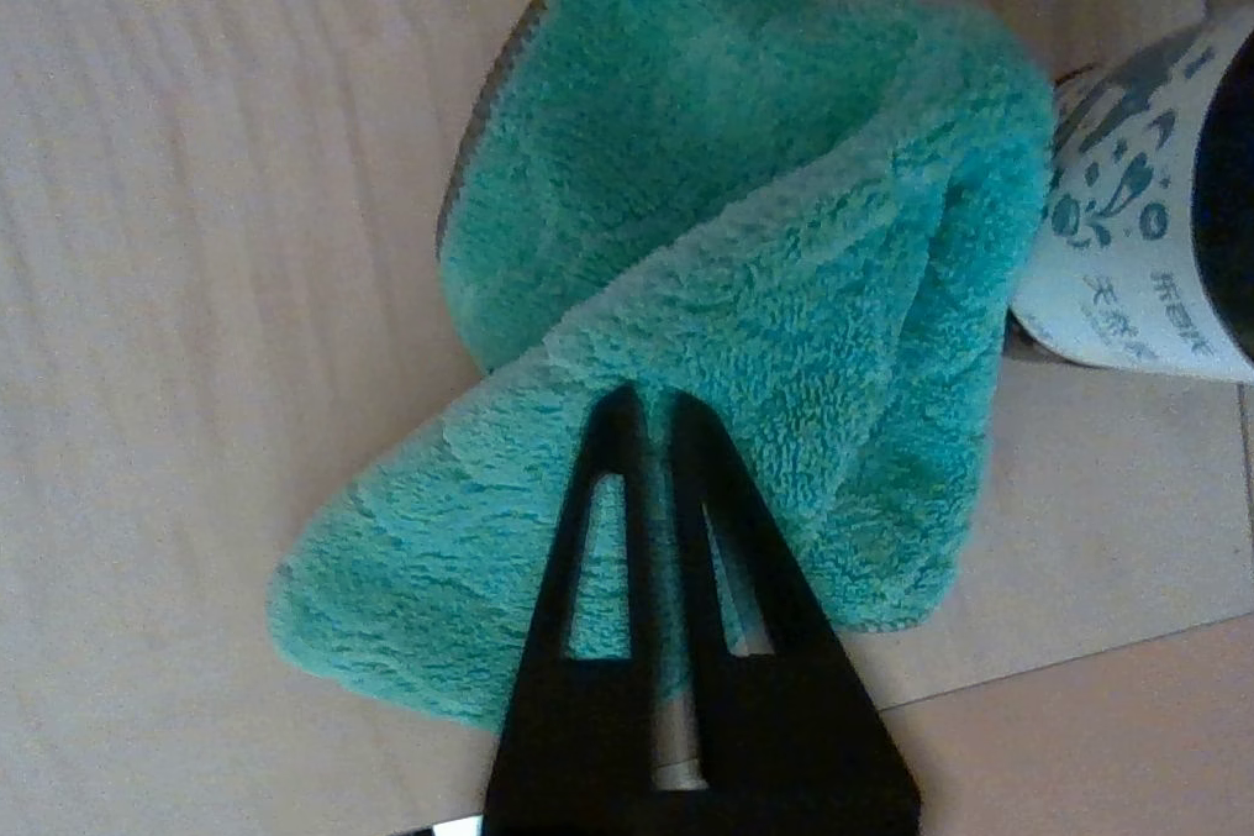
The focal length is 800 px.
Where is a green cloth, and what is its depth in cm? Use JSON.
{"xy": [744, 217], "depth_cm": 12.5}
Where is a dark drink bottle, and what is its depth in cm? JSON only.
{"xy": [1200, 275], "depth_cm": 11.3}
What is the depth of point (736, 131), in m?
0.152
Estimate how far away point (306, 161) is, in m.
0.194
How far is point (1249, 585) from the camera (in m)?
0.221
